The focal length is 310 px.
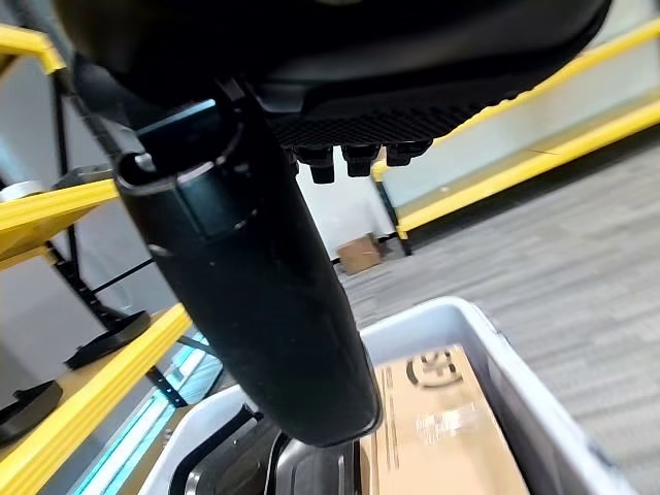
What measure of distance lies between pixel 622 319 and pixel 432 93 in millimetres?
1149

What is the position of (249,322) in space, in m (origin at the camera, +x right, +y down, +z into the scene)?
(-0.016, 0.013, 0.062)

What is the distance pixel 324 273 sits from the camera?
0.221 ft

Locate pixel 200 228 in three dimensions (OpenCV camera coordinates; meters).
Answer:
(-0.022, -0.004, 0.053)

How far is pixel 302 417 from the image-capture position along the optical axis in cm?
7.8

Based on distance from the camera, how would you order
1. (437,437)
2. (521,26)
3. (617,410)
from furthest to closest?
1. (617,410)
2. (437,437)
3. (521,26)

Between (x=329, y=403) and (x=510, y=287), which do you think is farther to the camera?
(x=510, y=287)

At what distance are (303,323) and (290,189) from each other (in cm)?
2.8

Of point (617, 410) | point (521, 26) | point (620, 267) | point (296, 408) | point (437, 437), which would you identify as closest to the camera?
point (521, 26)

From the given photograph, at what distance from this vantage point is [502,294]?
3.928ft

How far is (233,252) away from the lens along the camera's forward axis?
0.181 feet

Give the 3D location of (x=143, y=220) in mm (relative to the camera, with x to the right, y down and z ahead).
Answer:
(-32, -6, 54)

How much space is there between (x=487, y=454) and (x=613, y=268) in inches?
42.89

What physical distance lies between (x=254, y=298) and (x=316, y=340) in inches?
0.70

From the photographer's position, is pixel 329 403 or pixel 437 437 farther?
pixel 437 437

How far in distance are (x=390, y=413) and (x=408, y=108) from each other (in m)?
0.395

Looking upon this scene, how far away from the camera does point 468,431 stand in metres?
0.316

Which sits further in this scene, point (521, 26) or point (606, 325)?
point (606, 325)

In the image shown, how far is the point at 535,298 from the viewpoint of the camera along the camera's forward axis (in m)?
1.091

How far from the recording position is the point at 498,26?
0.041 meters

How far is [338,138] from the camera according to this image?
7.0 cm

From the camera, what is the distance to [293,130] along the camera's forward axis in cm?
6.5
